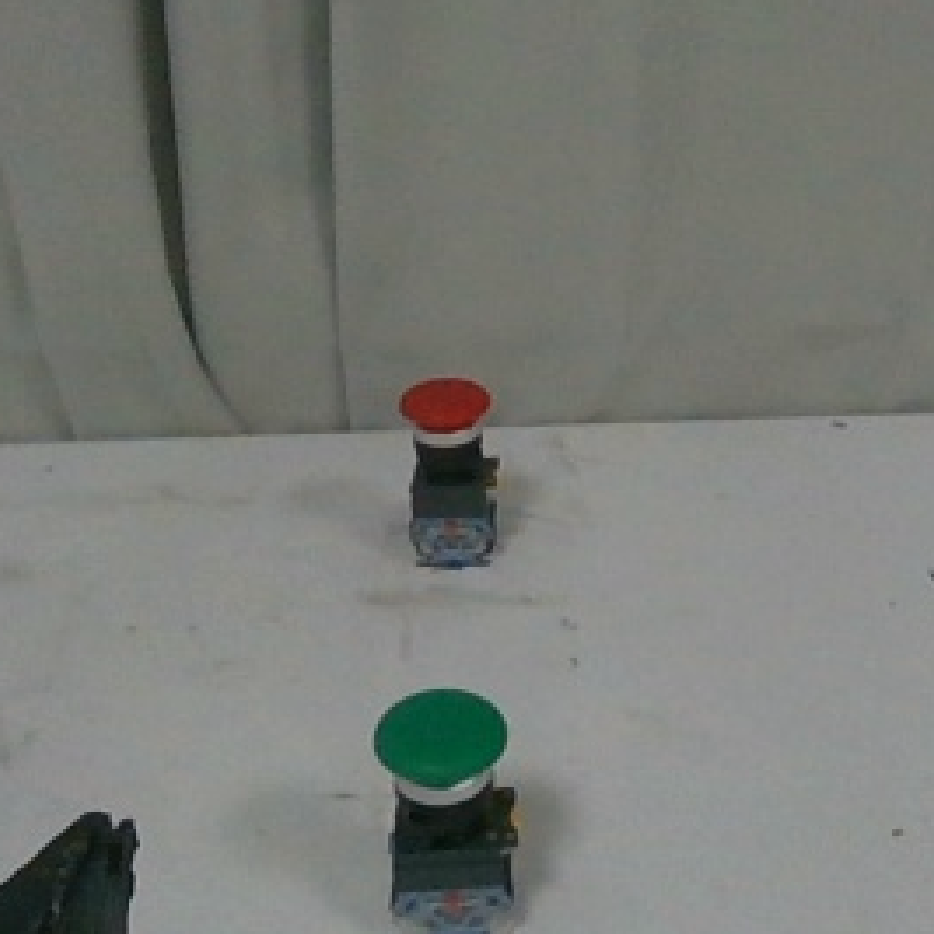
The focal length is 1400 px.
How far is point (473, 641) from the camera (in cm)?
55.6
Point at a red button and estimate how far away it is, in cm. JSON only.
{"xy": [439, 404], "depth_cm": 57.3}
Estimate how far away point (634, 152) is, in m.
0.617
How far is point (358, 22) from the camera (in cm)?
57.1
